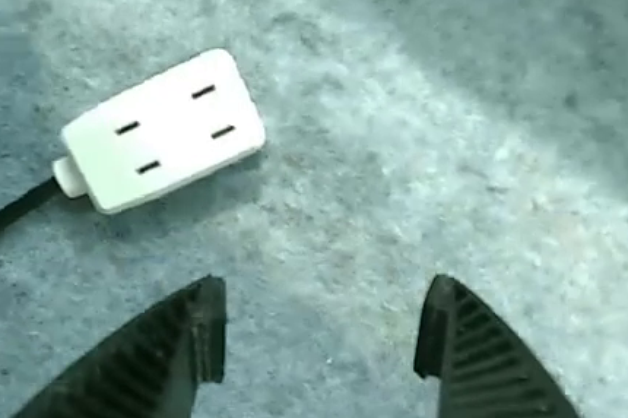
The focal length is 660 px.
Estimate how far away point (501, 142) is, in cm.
19.8
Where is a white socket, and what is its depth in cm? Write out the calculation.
Location: (168, 133)
Edges: (58, 183), (248, 93)
Apparent size = sqrt((248 - 58)**2 + (183 - 93)**2) = 210 px
Real size ~ 5.9 cm
Depth = focal length * real size / apparent size = 660 * 5.9 / 210 = 18.5 cm
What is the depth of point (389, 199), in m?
0.19
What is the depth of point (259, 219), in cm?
19.3
